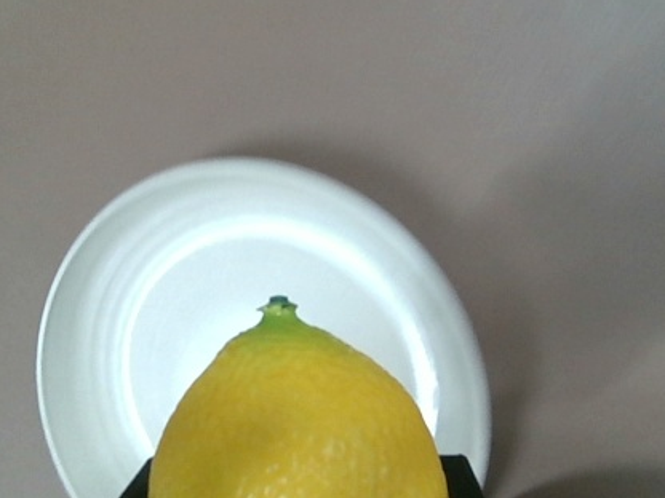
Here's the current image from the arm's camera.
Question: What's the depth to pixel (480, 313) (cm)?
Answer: 24.6 cm

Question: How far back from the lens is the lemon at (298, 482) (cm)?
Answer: 12.0 cm

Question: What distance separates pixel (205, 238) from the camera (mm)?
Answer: 265 mm

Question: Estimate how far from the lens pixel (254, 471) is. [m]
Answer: 0.122 m

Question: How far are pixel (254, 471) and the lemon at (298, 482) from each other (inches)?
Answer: 0.3 in

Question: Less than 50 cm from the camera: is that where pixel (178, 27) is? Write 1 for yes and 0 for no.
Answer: 1

